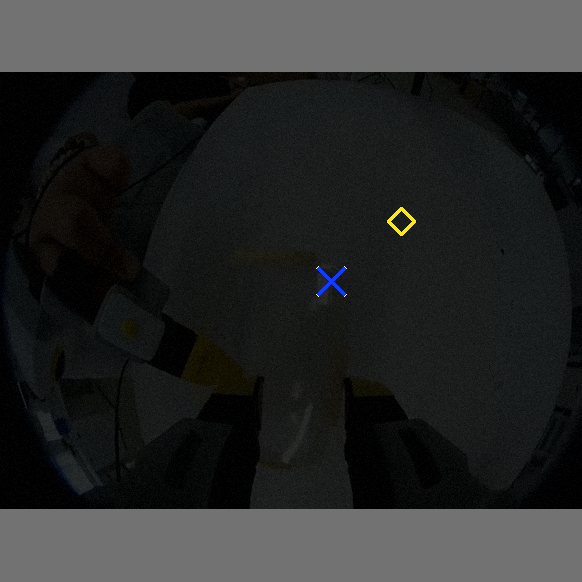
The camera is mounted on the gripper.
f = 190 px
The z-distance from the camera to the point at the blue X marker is 0.190 metres.
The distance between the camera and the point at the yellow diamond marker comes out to 0.194 metres.
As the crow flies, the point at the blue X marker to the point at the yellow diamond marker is 0.116 metres.
